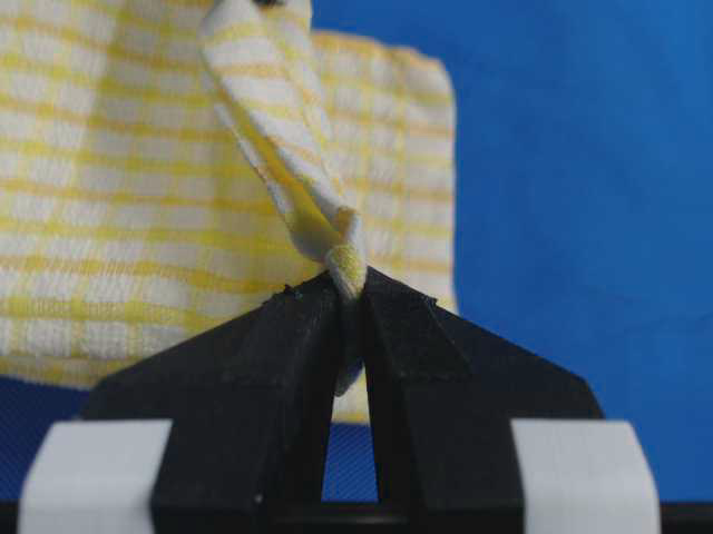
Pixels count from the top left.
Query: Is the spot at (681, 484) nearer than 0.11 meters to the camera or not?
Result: No.
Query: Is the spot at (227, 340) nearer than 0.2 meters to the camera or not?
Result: Yes.
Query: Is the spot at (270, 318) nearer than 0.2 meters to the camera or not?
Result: Yes.
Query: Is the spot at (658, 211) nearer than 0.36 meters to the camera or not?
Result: Yes.
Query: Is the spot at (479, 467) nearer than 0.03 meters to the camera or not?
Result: No.
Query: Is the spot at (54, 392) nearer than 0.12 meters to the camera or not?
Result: No.
